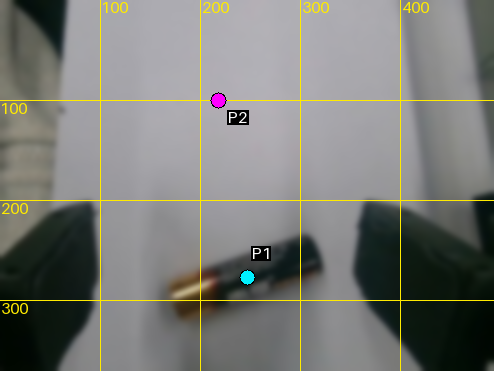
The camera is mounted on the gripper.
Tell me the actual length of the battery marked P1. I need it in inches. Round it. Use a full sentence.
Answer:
The actual length of the battery marked P1 is close to 2 in.
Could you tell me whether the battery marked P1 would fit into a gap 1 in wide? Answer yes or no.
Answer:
Yes
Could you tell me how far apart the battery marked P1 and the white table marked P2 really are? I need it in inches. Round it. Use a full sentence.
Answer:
Going straight from the battery marked P1 to the white table marked P2 covers 3 in.
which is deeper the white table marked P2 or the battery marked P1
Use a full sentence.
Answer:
Looking at the white table marked P2 and the battery marked P1, the one further back is the white table.
